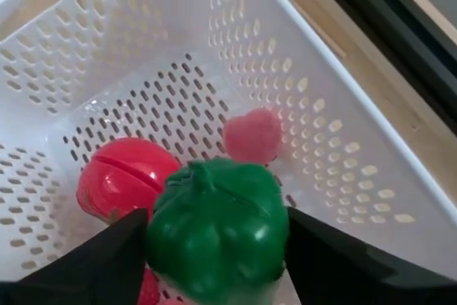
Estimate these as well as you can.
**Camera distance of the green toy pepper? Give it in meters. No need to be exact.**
0.08

